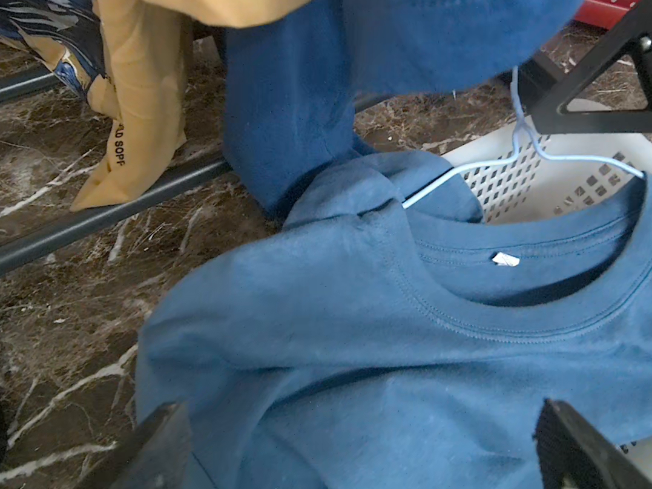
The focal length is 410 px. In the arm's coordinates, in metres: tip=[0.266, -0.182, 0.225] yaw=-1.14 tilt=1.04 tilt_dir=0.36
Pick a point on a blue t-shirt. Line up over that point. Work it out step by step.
Blue t-shirt: pixel (364, 360)
Where the gripper would land: (336, 447)
Offset right in the image ≈ 0.014 m
Offset up in the image ≈ 0.038 m
Image right, in the arm's axes = (cos(yaw), sin(yaw)) = (cos(-1.14), sin(-1.14)) = (0.418, -0.909)
Image up, in the arm's axes = (-sin(yaw), cos(yaw)) = (0.909, 0.418)
Move = offset right × image right + offset up × image up = 0.014 × (0.418, -0.909) + 0.038 × (0.909, 0.418) = (0.040, 0.003) m
Target = tip + move = (0.266, -0.182) + (0.040, 0.003) = (0.306, -0.179) m
Length of the move = √(0.040² + 0.003²) = 0.040 m
Lined up before moving (within 0.02 m)? 0.040 ≥ 0.02, so no
